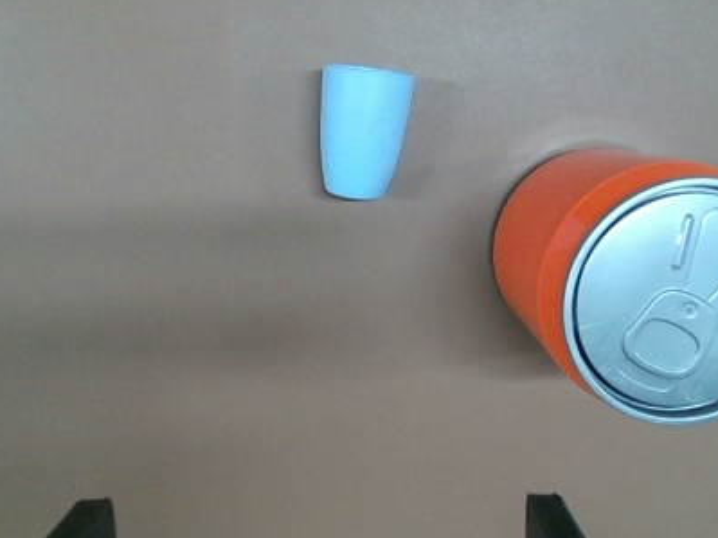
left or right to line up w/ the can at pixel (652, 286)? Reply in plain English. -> Right, that's it.
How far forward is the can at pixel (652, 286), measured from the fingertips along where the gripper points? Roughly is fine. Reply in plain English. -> 11 inches in the pointing direction.
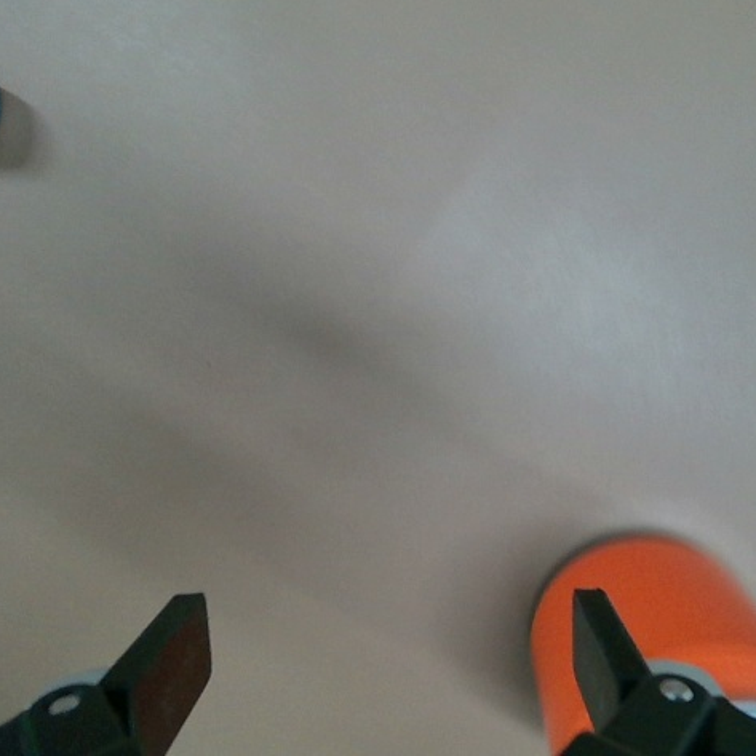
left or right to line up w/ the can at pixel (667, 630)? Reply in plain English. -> Right, that's it.
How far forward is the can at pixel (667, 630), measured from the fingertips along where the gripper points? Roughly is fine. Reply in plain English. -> 7 inches in the pointing direction.
